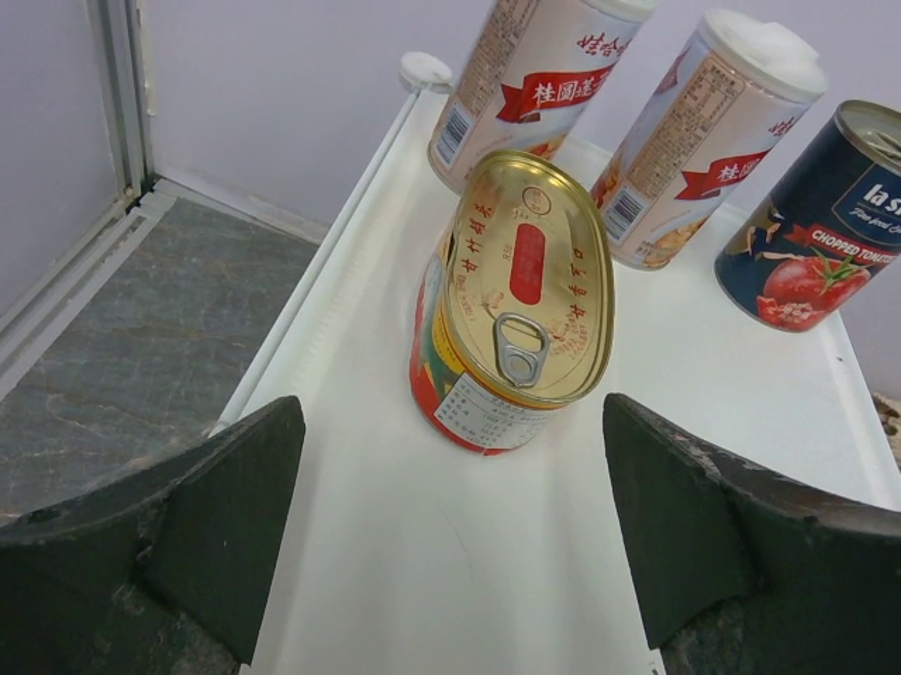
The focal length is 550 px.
<question>How long is a straight line from the fingertips to the dark can at (824, 232)? Use millimetres. Roughly is fine.</question>
<answer>~242 millimeters.</answer>
<question>Sighting down the gripper, is the tin at (514, 305) within 20 millimeters of that line?</question>
<answer>No.</answer>
<question>If we only count the gripper's forward direction, how far is the tin at (514, 305) from the fingertips? Use millimetres. Roughly is fine.</question>
<answer>~60 millimeters.</answer>
